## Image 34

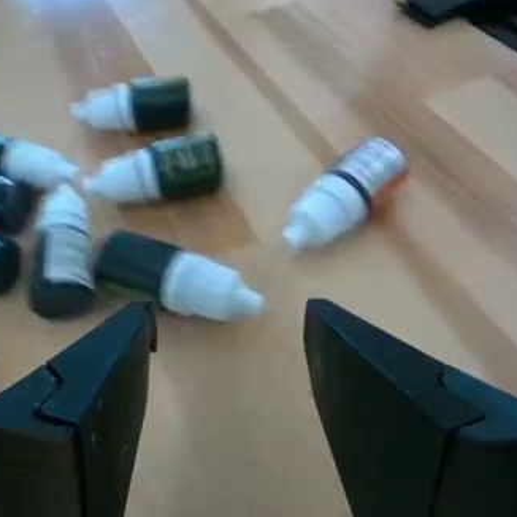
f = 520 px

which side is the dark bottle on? Left
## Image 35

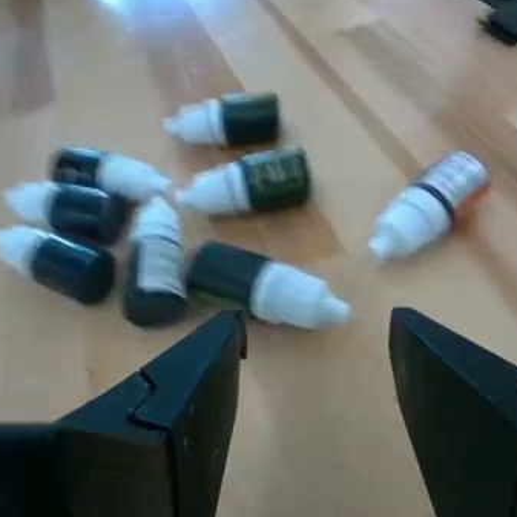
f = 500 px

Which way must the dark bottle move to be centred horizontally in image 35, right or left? Right
